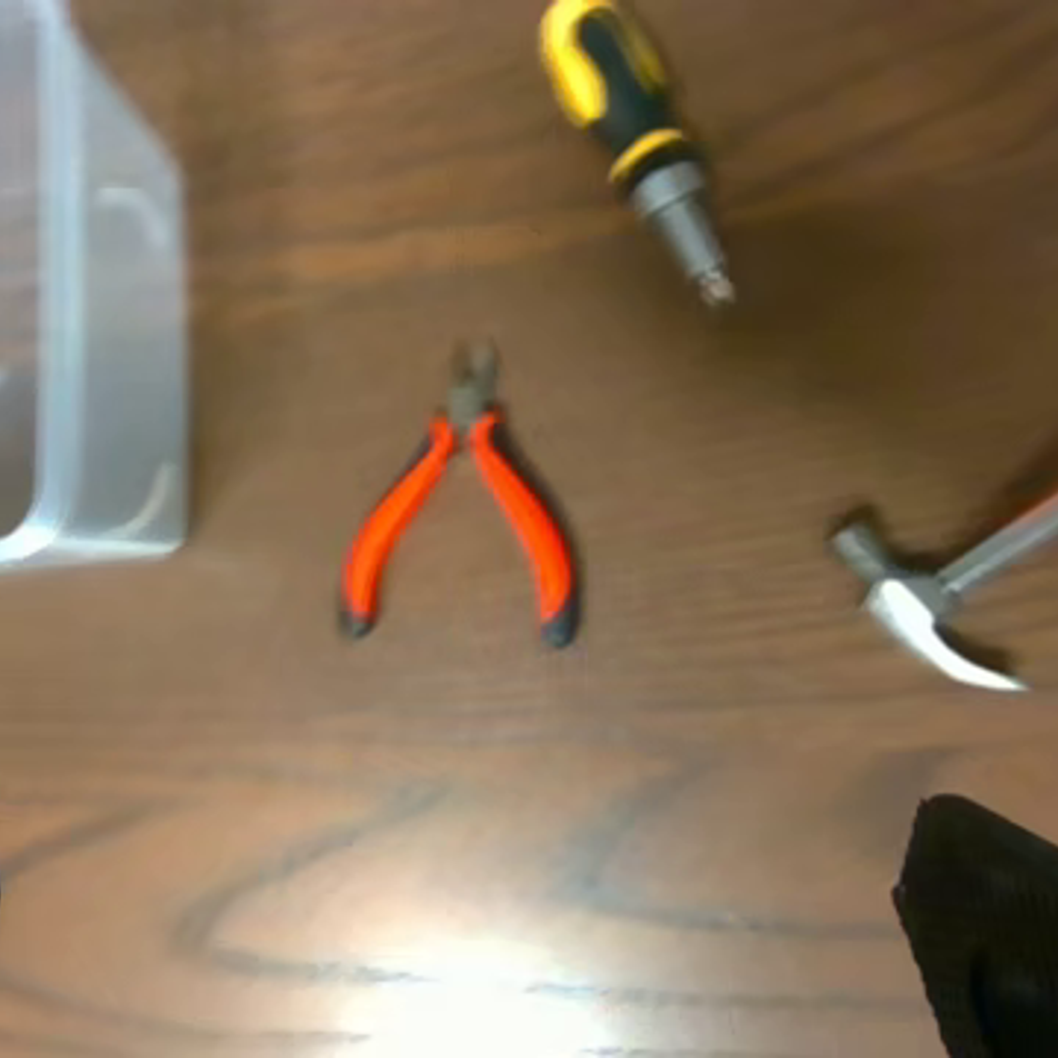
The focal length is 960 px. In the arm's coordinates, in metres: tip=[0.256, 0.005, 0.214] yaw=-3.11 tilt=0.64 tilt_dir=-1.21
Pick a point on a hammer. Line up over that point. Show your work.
Hammer: at (912, 598)
Spot straight below the gripper: (603, 749)
Error right in the image ≈ 0.096 m
Error up in the image ≈ 0.047 m
Image right, in the arm's axes = (cos(yaw), sin(yaw)) = (cos(-3.11), sin(-3.11)) = (-1.000, -0.032)
Image up, in the arm's axes = (-sin(yaw), cos(yaw)) = (0.032, -1.000)
Move = error right × image right + error up × image up = 0.096 × (-1.000, -0.032) + 0.047 × (0.032, -1.000) = (-0.094, -0.050) m
New position = tip + move = (0.256, 0.005) + (-0.094, -0.050) = (0.162, -0.045) m
Distance to move = √((-0.094)² + (-0.050)²) = 0.106 m
Lined up before moving (within 0.02 m)? 0.106 ≥ 0.02, so no
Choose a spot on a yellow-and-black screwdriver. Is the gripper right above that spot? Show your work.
Yellow-and-black screwdriver: at (665, 192)
Spot straight below the gripper: (603, 749)
Error right in the image ≈ 0.026 m
Error up in the image ≈ 0.181 m
Image right, in the arm's axes = (cos(yaw), sin(yaw)) = (cos(-3.11), sin(-3.11)) = (-1.000, -0.032)
Image up, in the arm's axes = (-sin(yaw), cos(yaw)) = (0.032, -1.000)
Move = error right × image right + error up × image up = 0.026 × (-1.000, -0.032) + 0.181 × (0.032, -1.000) = (-0.020, -0.182) m
New position = tip + move = (0.256, 0.005) + (-0.020, -0.182) = (0.236, -0.177) m
Distance to move = √((-0.020)² + (-0.182)²) = 0.183 m
Lined up (within 0.02 m)? 0.183 ≥ 0.02, so no
